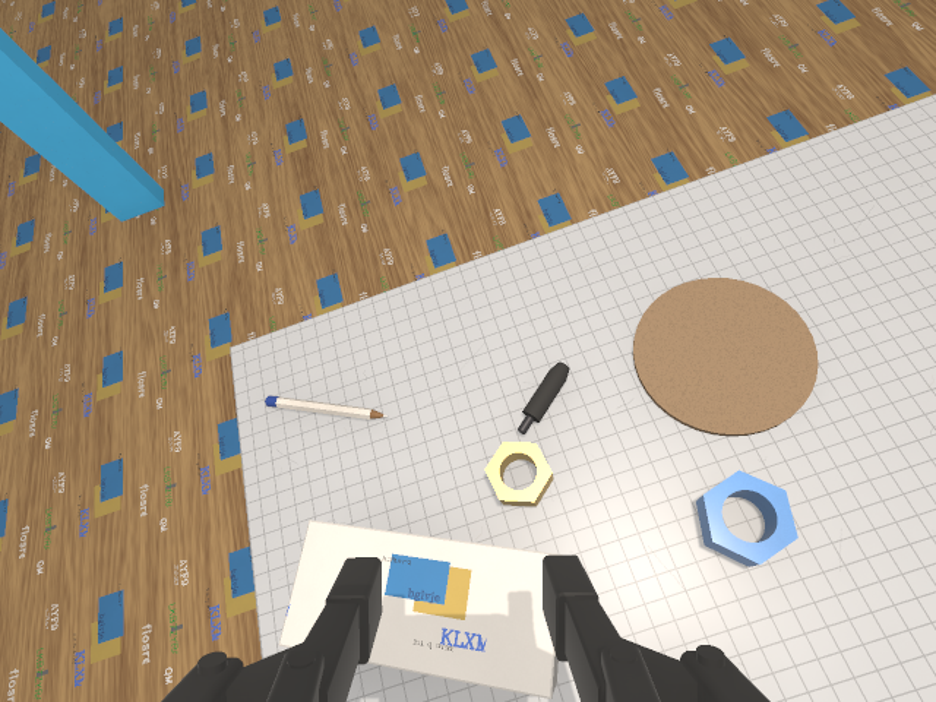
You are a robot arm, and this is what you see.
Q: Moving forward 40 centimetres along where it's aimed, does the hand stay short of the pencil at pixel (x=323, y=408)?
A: no
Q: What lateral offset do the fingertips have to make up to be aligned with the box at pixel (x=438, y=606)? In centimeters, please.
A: left 1.0 centimetres
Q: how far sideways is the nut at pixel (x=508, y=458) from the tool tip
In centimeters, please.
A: right 2.6 centimetres
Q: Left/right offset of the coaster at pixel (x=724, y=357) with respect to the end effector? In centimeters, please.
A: right 15.2 centimetres
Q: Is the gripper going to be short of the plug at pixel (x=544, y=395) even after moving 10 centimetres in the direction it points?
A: yes
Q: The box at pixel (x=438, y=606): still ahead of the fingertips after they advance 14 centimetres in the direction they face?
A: no
